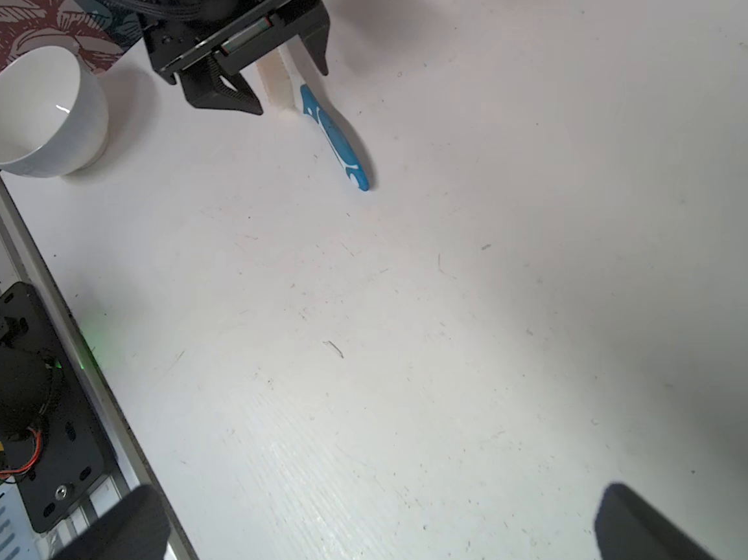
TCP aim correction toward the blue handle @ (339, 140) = left by 0.04 m; up by 0.01 m
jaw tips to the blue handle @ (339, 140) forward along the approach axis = 0.29 m
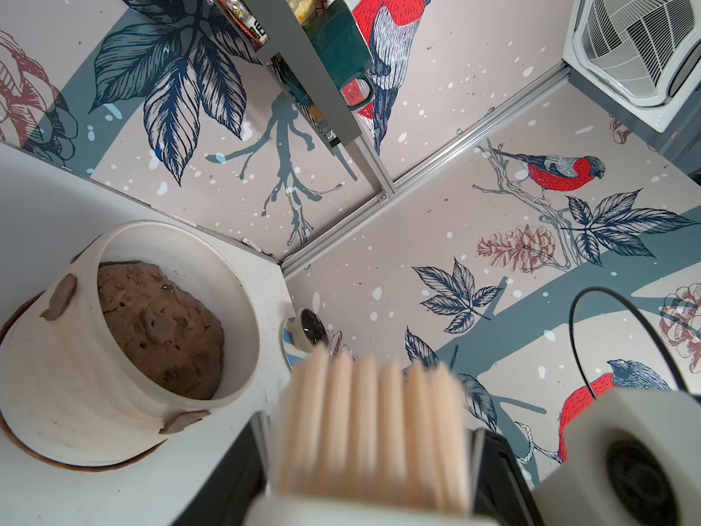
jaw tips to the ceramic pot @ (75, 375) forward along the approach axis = 0.11 m
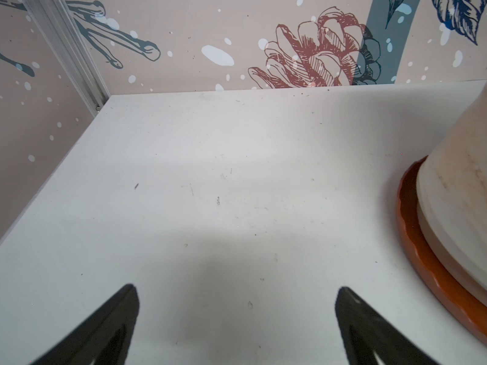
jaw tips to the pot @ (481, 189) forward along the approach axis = 0.06 m
